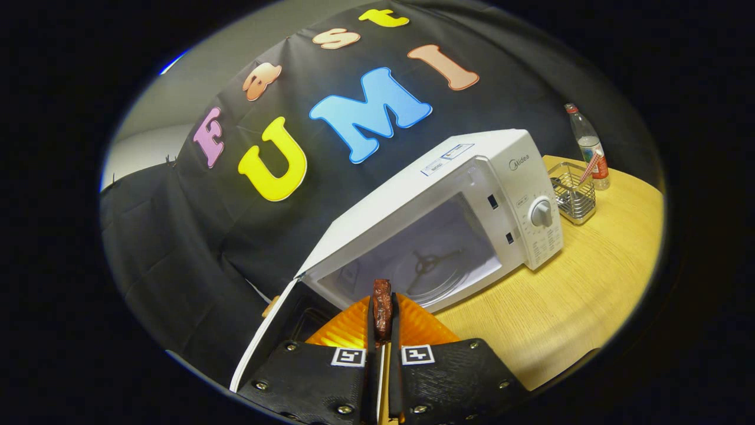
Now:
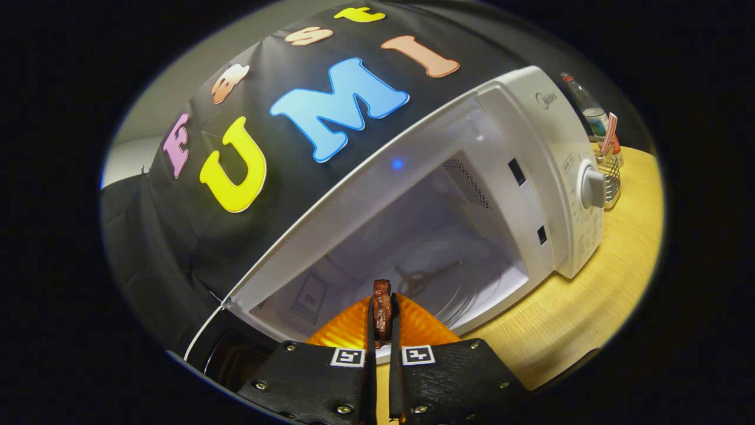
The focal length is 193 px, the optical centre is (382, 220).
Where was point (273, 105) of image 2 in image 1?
[312, 109]
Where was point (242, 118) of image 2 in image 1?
[281, 118]
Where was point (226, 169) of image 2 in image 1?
[267, 163]
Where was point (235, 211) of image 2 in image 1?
[274, 200]
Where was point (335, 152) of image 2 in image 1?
[368, 155]
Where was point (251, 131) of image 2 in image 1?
[291, 131]
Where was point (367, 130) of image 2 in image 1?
[395, 138]
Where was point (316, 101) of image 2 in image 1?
[351, 109]
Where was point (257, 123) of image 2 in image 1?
[296, 124]
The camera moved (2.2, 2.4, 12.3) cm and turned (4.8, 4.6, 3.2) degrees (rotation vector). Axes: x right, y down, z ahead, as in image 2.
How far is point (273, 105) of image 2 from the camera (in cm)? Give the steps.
Match in image 1: (312, 109)
Lens distortion: too large to triangulate
Depth by eye ~ 42.5 cm
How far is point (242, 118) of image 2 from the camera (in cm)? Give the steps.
Match in image 1: (281, 118)
Lens distortion: too large to triangulate
Depth by eye ~ 42.9 cm
